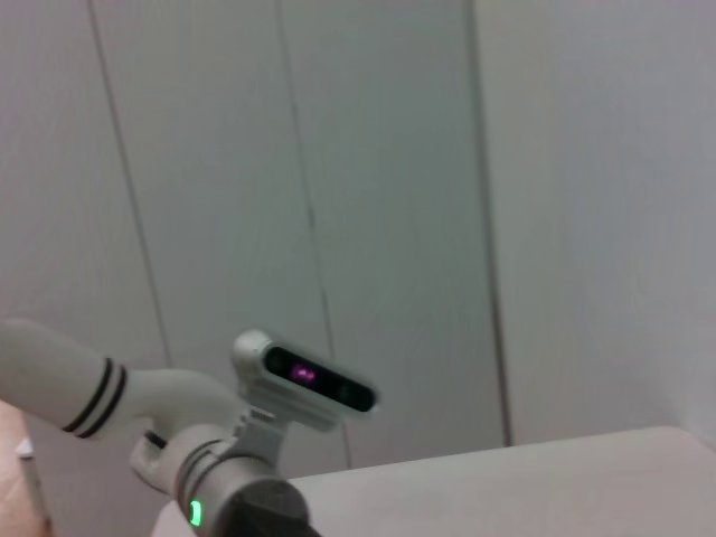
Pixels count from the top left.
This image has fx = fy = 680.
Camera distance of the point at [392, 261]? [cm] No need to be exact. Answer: 143 cm
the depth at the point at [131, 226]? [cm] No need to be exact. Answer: 142 cm
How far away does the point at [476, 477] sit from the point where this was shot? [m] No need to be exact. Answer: 0.73 m
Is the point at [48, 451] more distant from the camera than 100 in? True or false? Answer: false
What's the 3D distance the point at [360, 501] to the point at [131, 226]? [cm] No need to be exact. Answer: 93 cm
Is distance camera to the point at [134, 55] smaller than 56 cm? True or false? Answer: false
